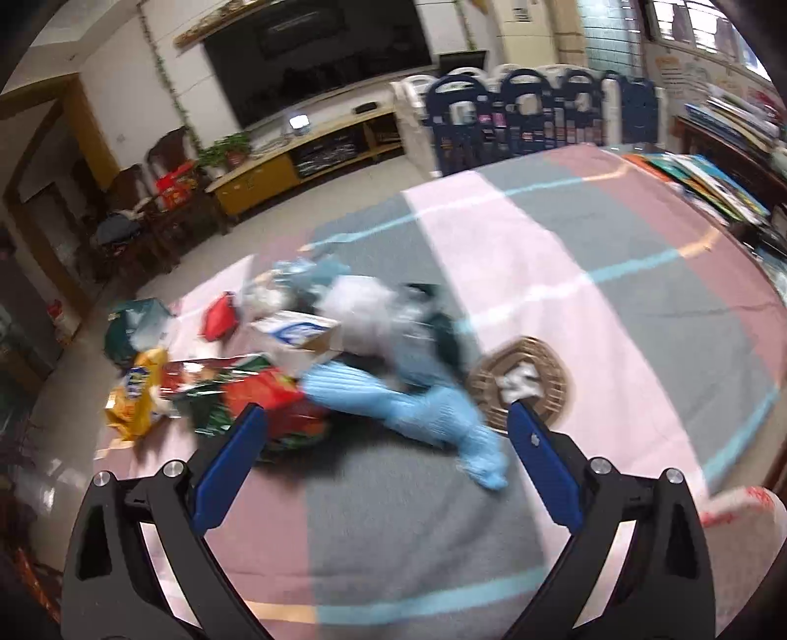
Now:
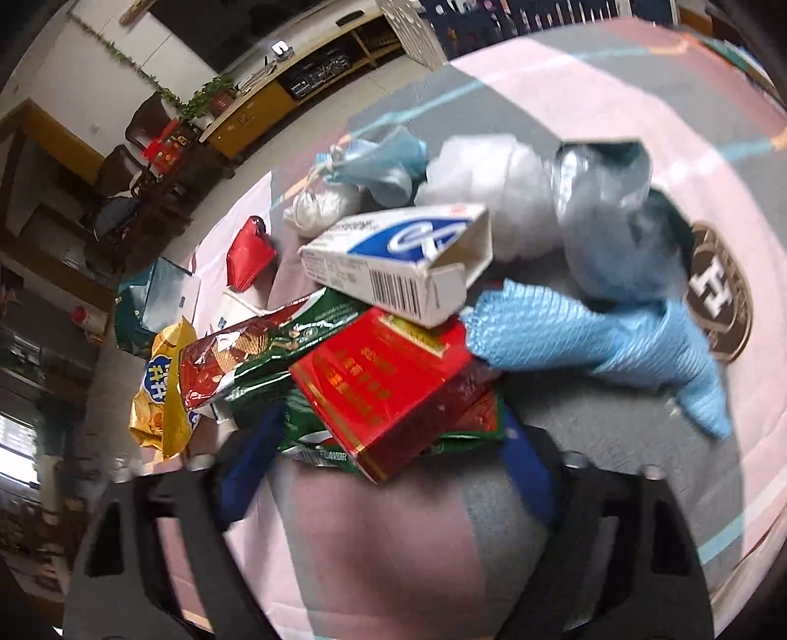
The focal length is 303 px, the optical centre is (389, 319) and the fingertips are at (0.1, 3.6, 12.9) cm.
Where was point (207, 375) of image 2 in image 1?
[176, 382]
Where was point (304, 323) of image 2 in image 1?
[238, 370]
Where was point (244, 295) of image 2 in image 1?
[211, 344]
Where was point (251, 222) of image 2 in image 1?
[225, 295]
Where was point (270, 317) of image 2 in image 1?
[222, 360]
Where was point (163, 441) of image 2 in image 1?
[129, 424]
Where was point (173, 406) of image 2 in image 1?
[144, 401]
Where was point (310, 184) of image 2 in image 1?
[266, 281]
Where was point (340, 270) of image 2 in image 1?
[263, 341]
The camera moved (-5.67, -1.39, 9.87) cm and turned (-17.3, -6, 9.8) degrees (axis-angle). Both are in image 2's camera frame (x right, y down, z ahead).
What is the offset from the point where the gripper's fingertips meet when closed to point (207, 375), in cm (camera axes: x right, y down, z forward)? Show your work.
Match in image 1: (176, 382)
Lens distortion: too large to triangulate
Depth ≈ 13.5 cm
Right of the camera ≈ -9.4 cm
Down from the camera ≈ 2.9 cm
From the fingertips = (right, down, depth) - fingertips = (-9.4, 2.9, 13.5) - (0.1, 3.6, 12.9) = (-9.5, -0.7, 0.6) cm
If I closed now, would that point be between the fingertips? no
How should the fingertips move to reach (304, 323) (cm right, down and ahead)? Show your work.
Match in image 1: (238, 370)
Lens distortion: too large to triangulate
Depth ≈ 15.0 cm
Right of the camera = (x - centre x) · depth / focal length = (304 - 389) · 15.0 / 303 = -4.2 cm
Down from the camera = (y - centre y) · depth / focal length = (323 - 319) · 15.0 / 303 = 0.2 cm
From the fingertips = (right, down, depth) - fingertips = (-4.2, 0.2, 15.0) - (0.1, 3.6, 12.9) = (-4.3, -3.4, 2.1) cm
If I closed now, would that point be between the fingertips? no
